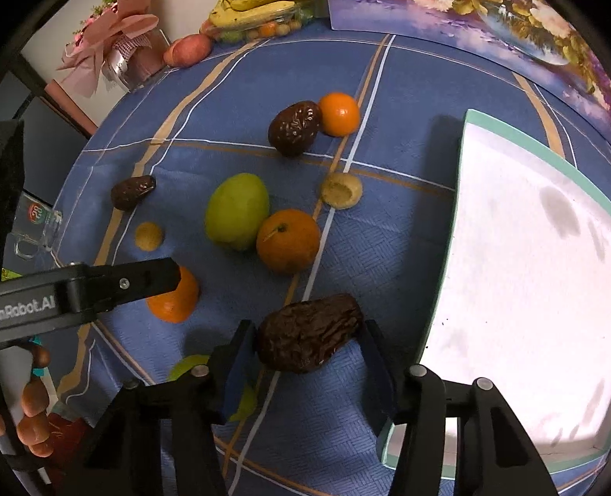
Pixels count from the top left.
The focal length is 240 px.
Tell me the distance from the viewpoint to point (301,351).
Roughly 9.9 centimeters

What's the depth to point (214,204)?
Roughly 13.0 centimeters

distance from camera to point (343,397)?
Roughly 11.0 centimeters

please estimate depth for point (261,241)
Roughly 12.6 centimeters

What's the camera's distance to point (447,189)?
Roughly 13.9 centimeters

